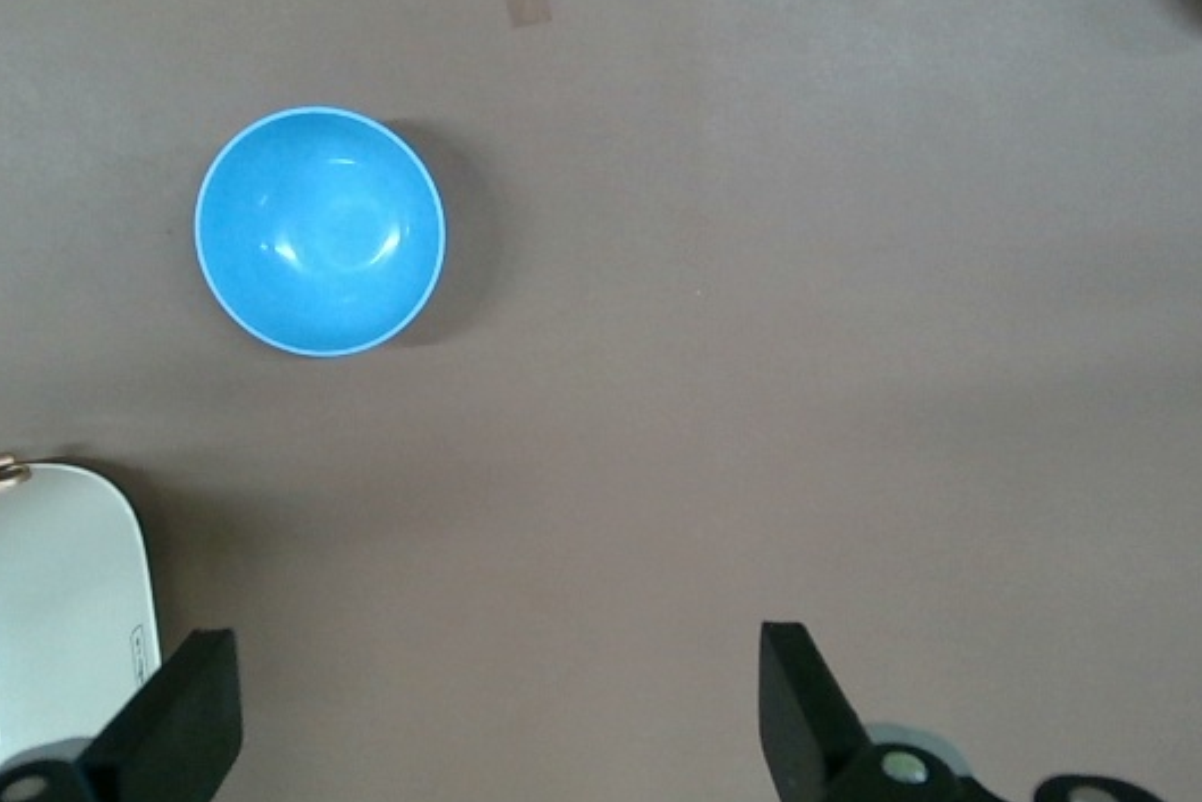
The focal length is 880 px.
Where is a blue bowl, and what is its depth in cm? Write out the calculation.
Location: (316, 221)
Edge pixels: (196, 231), (444, 231)
Apparent size = 444 - 196 = 248 px
Actual size ≈ 13.4 cm
Distance from the camera = focal length × actual size / apparent size = 880 × 13.4 / 248 = 47.5 cm
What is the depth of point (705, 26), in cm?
51.5
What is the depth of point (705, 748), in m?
0.580
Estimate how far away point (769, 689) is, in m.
0.142
